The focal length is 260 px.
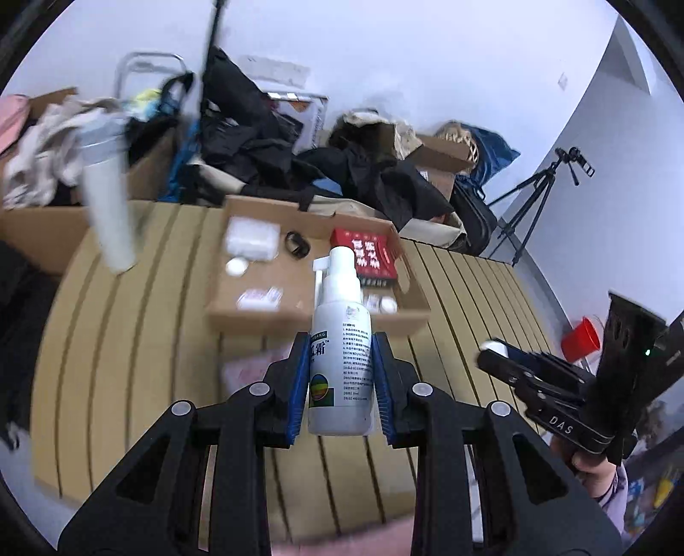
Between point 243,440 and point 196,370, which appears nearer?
point 243,440

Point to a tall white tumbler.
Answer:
(105, 197)

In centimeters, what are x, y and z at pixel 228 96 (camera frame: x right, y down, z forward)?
(-28.9, -46.0, 53.2)

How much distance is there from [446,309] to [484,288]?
203 mm

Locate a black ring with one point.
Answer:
(297, 245)

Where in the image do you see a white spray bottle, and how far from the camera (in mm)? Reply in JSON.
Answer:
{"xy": [340, 364], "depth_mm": 98}

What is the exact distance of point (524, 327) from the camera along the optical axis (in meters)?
0.579

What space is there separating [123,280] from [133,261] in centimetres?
3.3

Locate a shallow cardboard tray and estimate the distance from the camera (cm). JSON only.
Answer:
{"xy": [274, 317], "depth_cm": 28.8}

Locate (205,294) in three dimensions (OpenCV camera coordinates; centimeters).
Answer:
(-18.8, 3.1, 33.8)

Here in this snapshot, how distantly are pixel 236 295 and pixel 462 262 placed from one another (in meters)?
0.562

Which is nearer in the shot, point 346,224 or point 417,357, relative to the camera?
point 417,357

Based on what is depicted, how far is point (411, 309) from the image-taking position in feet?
1.367

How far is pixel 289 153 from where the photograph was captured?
539 millimetres

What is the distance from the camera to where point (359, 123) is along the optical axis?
73.1cm

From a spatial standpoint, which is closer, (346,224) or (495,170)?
(346,224)

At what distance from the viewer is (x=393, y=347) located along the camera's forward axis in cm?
39.6

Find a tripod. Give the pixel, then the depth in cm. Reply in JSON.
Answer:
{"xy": [539, 193], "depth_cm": 96.8}

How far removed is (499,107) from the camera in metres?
0.840

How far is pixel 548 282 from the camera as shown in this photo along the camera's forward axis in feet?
6.194

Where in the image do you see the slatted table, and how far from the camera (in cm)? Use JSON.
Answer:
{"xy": [128, 364], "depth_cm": 23.0}

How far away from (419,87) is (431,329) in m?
0.871

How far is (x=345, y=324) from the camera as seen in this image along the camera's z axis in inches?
4.30
